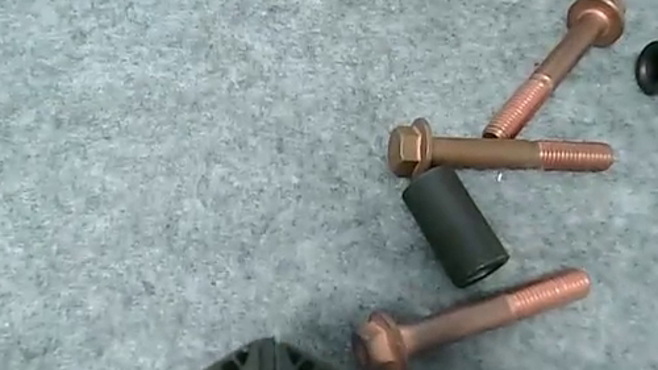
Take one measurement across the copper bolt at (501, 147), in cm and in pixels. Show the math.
Physical size ~ 7.4 cm
Edges: (388, 147), (609, 147)
Apparent size = 609 - 388 = 221 px
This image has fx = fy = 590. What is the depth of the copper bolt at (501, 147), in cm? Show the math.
Distance = focal length * physical size / apparent size = 590 * 7.4 / 221 = 19.8 cm
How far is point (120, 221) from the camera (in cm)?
18.6
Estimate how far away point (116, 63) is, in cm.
21.1
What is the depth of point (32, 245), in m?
0.181
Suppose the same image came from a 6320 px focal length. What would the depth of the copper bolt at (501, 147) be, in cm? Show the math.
Distance = focal length * physical size / apparent size = 6320 * 7.4 / 221 = 211.6 cm
